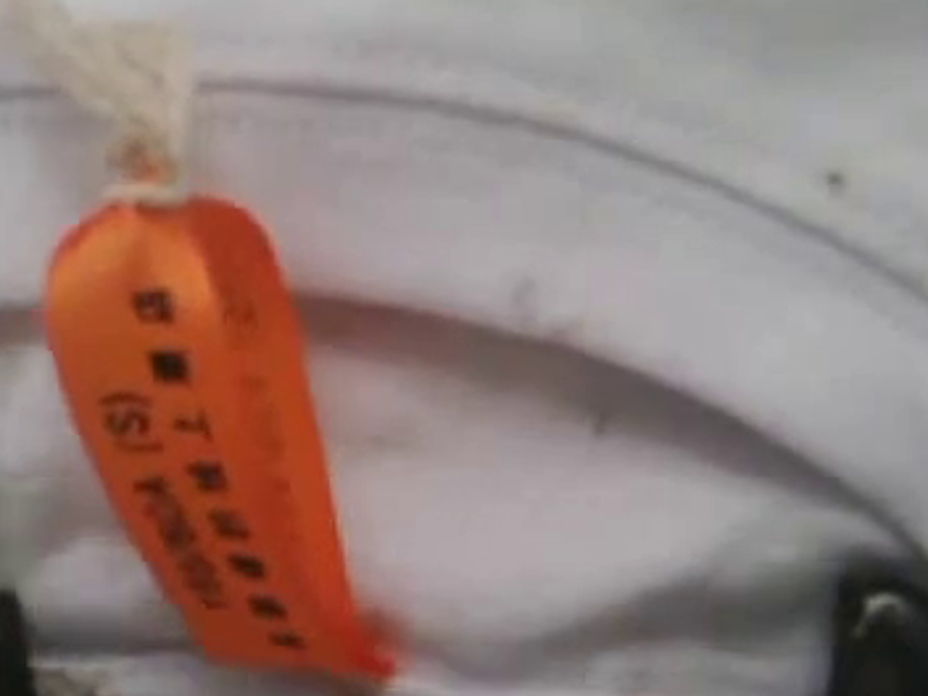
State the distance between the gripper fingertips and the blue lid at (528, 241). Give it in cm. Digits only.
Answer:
Not in frame.
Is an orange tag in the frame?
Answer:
Yes.
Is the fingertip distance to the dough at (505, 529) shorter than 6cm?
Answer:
No dough visible.
